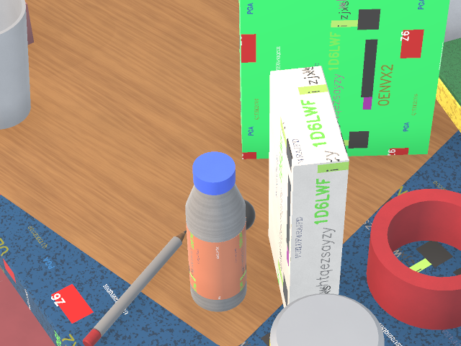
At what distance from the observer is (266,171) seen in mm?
1030

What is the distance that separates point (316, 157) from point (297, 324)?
0.109 meters

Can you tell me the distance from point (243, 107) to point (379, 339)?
11.22 inches

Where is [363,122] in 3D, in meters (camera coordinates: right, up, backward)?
(0.111, 0.043, -1.010)

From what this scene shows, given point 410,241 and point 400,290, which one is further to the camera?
point 410,241

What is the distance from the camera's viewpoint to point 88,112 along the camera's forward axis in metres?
1.084

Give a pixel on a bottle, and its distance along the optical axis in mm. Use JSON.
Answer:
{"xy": [216, 234], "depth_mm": 862}

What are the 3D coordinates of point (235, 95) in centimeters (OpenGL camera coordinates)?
(0.4, 7.0, -109.6)

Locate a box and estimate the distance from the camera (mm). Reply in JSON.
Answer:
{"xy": [305, 184], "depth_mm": 800}

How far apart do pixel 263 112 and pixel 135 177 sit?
124 mm

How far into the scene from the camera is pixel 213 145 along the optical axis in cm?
105.3

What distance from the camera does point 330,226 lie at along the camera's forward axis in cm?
83.5

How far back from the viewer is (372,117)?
1006mm

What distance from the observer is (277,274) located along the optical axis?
3.101ft

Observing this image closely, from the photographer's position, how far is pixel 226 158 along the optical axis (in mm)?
848

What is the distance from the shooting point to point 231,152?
1.046 meters

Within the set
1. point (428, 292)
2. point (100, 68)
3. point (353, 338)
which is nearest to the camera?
point (353, 338)

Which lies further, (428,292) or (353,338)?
(428,292)

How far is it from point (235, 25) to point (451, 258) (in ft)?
1.113
